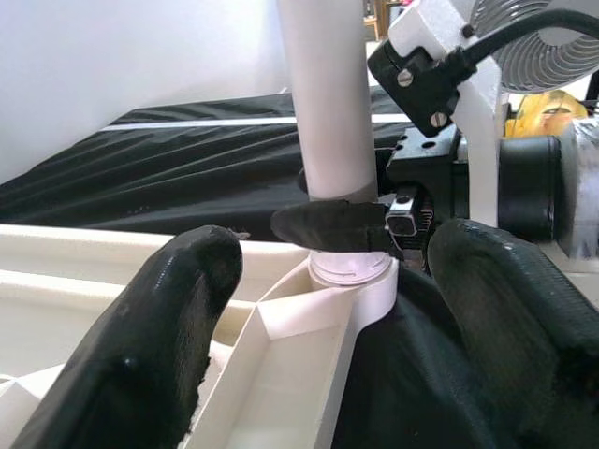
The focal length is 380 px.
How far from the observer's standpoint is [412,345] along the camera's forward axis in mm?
224

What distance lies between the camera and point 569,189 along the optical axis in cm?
12.4

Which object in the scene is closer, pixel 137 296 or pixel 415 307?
pixel 137 296

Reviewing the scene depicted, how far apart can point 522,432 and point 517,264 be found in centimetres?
3.0

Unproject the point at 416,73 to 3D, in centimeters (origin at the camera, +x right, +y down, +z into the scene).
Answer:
(4.0, -5.1, 12.6)

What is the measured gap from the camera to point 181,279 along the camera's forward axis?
0.228 ft

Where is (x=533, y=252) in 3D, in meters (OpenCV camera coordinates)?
(0.044, 0.006, 0.069)

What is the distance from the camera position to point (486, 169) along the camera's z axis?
5.31 inches

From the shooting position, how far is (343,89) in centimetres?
15.8

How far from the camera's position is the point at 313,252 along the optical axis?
21.9 cm

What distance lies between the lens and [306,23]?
0.148 meters

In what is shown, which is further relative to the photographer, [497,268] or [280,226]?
[280,226]

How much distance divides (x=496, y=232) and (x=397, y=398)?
156 mm

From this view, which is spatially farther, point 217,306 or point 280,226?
point 280,226

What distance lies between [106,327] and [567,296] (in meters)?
0.076

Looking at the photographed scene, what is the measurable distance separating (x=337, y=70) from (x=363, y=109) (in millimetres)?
21

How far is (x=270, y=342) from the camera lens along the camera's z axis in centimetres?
22.2

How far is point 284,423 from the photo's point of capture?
18.2 cm

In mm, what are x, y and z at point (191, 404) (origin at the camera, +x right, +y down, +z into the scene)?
(-20, 33, 67)

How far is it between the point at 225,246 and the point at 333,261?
0.403 ft

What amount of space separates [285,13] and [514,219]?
121mm

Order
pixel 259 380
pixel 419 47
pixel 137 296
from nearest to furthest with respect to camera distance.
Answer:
pixel 137 296
pixel 419 47
pixel 259 380

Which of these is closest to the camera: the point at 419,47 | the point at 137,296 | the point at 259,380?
the point at 137,296
